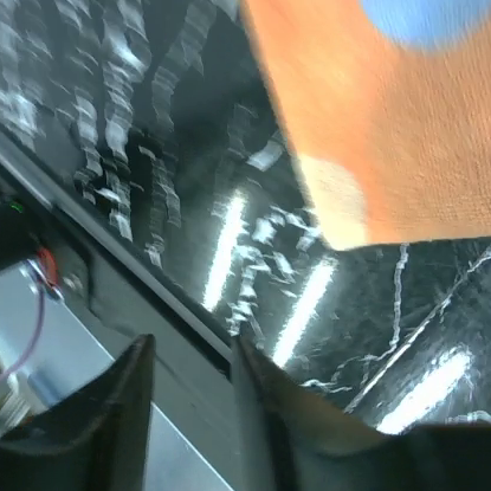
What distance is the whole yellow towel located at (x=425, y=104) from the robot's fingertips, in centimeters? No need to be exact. I'd put it at 11 cm.
